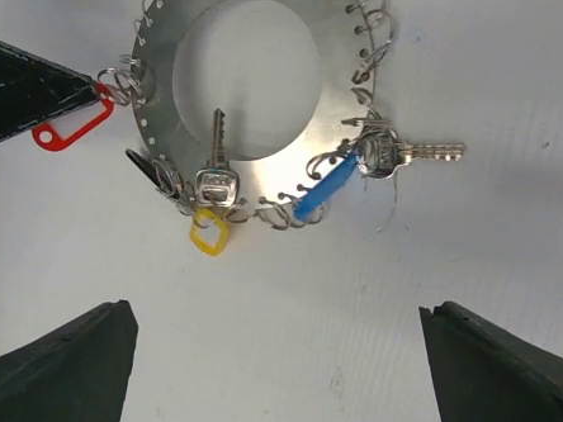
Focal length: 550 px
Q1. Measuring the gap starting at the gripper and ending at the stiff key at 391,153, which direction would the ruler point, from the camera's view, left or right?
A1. Right.

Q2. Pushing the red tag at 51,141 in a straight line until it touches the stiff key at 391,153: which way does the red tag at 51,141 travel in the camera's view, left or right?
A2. Right.

